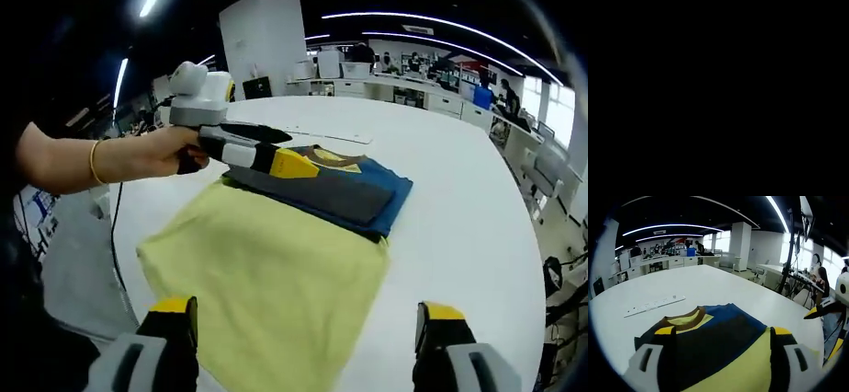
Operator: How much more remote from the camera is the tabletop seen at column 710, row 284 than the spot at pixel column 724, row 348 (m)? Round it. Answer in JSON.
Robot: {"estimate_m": 0.31}
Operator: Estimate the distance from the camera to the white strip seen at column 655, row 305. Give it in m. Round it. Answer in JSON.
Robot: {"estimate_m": 0.25}
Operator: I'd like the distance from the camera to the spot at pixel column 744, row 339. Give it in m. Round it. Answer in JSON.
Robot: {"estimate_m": 0.18}
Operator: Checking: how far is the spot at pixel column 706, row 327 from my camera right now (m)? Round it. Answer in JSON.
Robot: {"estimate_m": 0.20}
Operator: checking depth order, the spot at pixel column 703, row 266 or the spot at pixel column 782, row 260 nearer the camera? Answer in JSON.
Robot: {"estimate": "spot at pixel column 703, row 266"}
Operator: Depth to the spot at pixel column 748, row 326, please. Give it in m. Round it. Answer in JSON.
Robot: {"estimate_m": 0.21}
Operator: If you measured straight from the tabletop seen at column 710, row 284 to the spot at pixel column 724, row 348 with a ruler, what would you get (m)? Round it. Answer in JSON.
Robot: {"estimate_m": 0.36}
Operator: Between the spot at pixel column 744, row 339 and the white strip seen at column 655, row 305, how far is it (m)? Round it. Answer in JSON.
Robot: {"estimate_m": 0.32}
